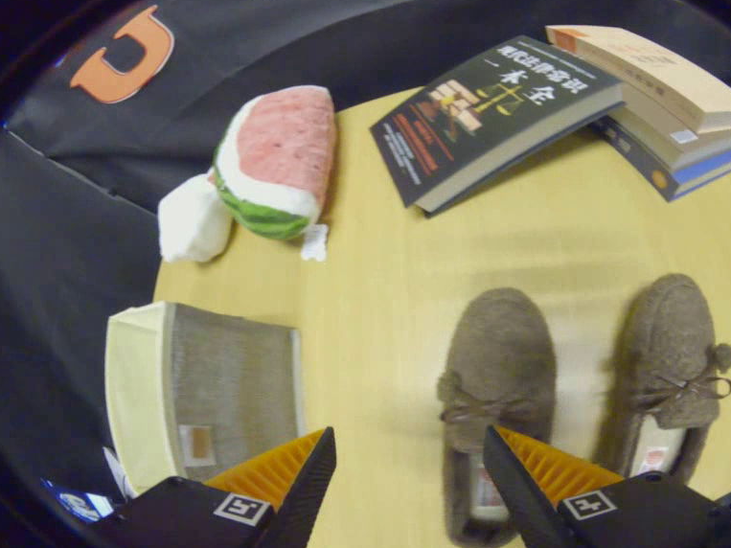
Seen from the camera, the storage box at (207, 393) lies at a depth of 0.213 metres.
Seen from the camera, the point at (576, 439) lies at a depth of 0.177 metres.
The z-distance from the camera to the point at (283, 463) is 0.097 metres.
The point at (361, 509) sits 0.237 metres from the camera.
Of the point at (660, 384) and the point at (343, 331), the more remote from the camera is the point at (343, 331).
